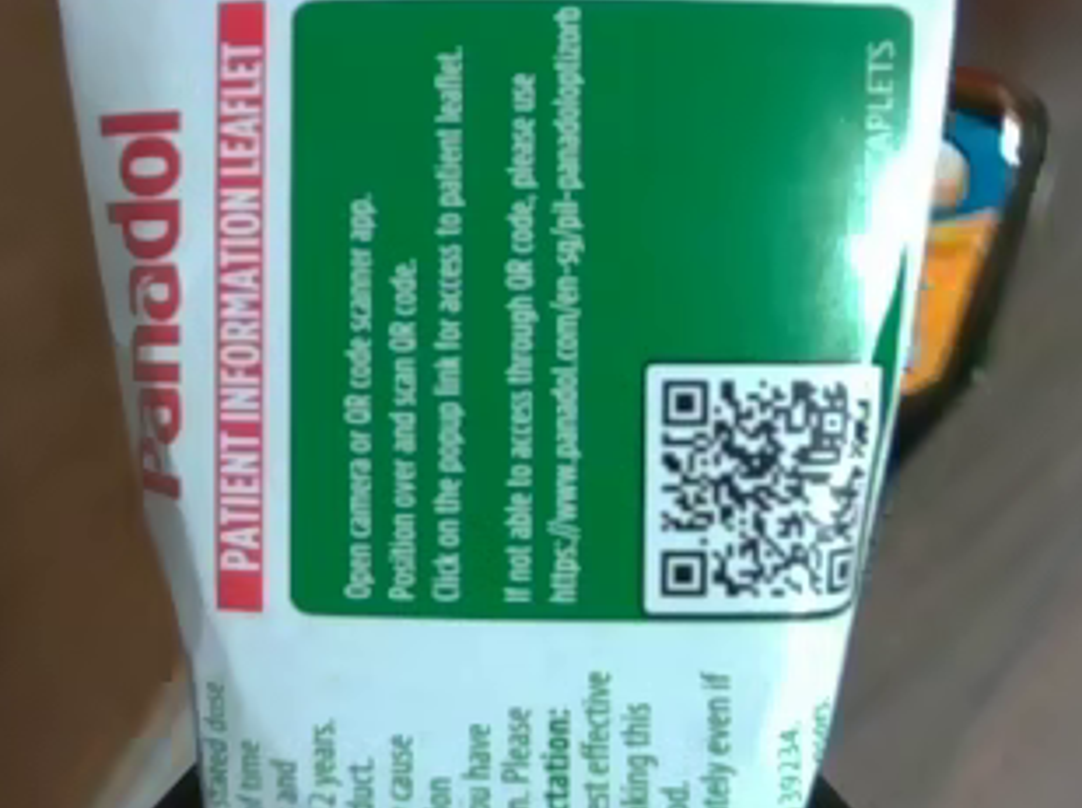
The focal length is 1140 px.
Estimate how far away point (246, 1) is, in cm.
6.0
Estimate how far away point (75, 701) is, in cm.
26.5
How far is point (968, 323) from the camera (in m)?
0.211
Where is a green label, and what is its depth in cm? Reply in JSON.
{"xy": [590, 166], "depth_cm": 6.0}
